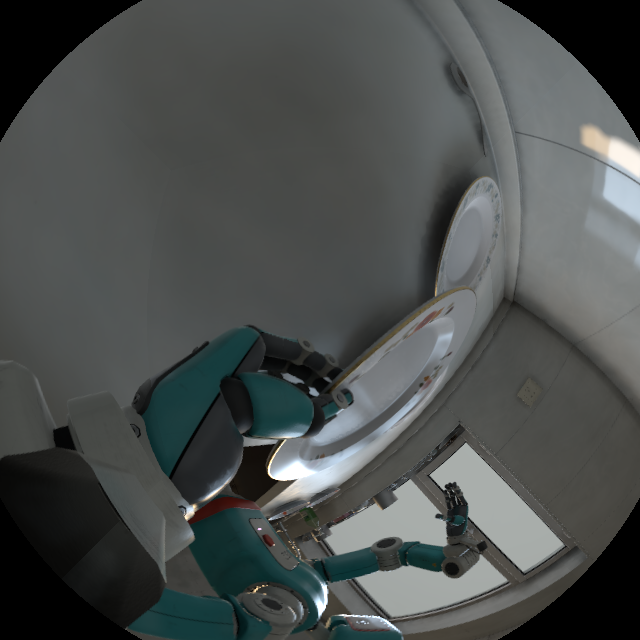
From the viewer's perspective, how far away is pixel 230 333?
7.6cm

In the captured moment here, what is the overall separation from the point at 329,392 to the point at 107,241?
0.496 ft

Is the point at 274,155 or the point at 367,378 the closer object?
the point at 274,155

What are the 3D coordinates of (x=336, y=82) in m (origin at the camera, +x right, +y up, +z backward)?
(0.012, 0.167, -0.089)

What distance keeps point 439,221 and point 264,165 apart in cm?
21.4

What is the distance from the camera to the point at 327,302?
20.0 centimetres

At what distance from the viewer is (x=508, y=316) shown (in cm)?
68.6

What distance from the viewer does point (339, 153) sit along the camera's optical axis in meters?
0.127

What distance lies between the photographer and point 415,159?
0.518ft

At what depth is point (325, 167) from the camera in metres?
0.129

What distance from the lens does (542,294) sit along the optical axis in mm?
448

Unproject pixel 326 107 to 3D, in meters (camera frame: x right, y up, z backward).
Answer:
(0.004, 0.145, -0.101)

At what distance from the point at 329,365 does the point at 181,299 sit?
4.19 inches

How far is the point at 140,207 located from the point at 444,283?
32.6 centimetres

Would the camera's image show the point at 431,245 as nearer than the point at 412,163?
No

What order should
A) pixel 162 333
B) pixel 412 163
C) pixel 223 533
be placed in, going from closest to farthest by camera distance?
1. pixel 162 333
2. pixel 412 163
3. pixel 223 533

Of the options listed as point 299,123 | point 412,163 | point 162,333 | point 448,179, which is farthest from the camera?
point 448,179

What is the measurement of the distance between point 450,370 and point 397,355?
70.8 centimetres

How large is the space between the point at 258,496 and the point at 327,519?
0.742m

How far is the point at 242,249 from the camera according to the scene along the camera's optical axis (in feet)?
0.441

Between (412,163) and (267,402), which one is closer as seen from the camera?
(267,402)

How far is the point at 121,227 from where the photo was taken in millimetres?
83

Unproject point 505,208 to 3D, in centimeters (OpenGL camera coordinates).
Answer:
(38.9, 23.4, -30.4)
